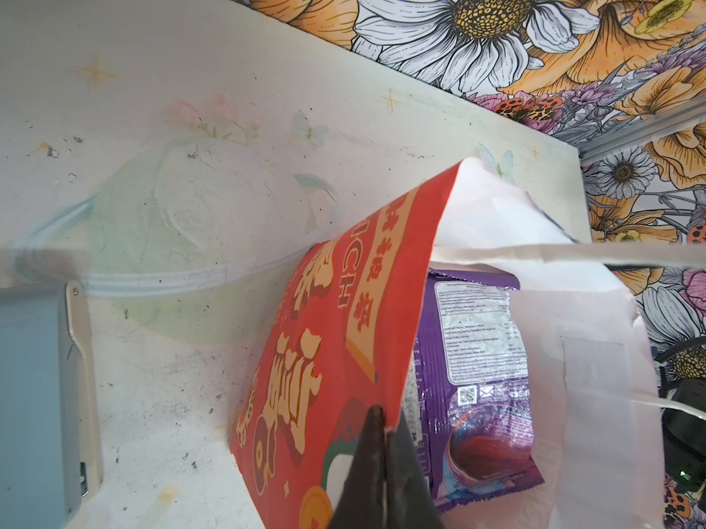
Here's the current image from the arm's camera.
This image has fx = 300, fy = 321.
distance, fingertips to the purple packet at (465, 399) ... 0.109 m
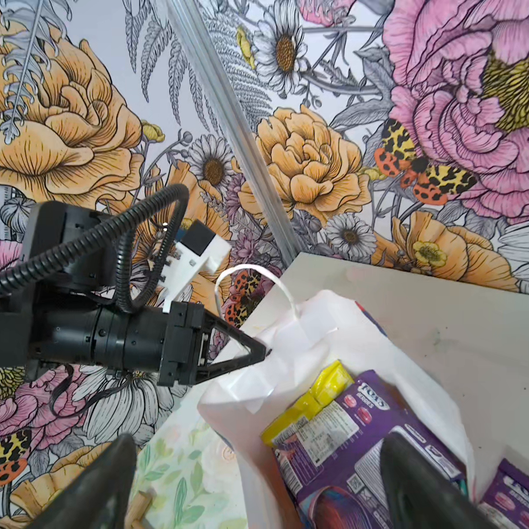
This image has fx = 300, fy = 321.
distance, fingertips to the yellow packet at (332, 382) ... 0.295 m
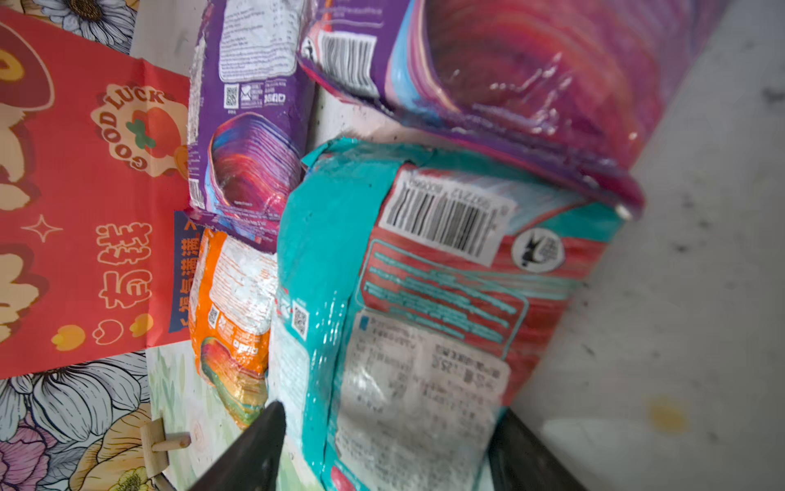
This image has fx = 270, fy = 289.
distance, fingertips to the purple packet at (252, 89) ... 0.157 m
